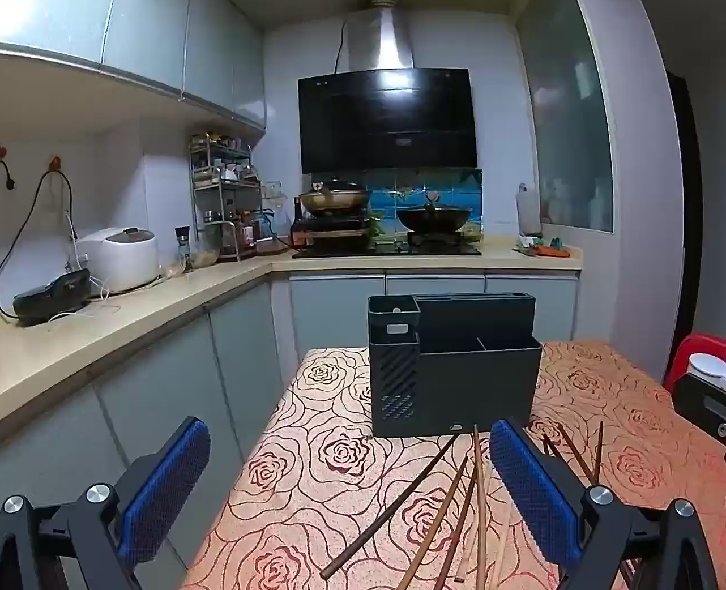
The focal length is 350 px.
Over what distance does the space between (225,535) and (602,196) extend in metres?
1.275

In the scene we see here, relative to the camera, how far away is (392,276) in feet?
4.112

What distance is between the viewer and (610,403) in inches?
16.36

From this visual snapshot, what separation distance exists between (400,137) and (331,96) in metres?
0.402

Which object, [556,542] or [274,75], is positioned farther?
[274,75]

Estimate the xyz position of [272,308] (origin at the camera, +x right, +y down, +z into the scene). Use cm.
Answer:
(-35.5, 5.0, 134.5)

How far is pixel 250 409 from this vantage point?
43.39 inches

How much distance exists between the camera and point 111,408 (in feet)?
1.667

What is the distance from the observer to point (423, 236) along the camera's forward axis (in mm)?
1486

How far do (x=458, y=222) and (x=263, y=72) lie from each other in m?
1.363

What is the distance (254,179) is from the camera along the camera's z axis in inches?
64.71

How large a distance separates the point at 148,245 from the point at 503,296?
1056 millimetres

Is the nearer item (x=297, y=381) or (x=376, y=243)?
(x=297, y=381)

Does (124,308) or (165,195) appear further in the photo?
(165,195)

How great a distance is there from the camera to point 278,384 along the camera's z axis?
53.80 inches

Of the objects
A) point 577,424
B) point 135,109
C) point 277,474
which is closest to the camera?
point 277,474

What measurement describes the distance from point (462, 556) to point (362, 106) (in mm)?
1714

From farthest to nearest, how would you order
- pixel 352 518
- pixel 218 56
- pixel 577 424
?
pixel 218 56 > pixel 577 424 > pixel 352 518

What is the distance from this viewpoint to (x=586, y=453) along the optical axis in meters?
0.326

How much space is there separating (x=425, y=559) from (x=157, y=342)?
0.686m

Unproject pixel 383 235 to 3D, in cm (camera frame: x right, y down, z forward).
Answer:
(10.3, -30.3, 177.0)

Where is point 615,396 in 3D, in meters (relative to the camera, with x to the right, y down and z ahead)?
(0.406, 0.150, 0.432)

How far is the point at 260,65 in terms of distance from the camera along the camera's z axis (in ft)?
5.129
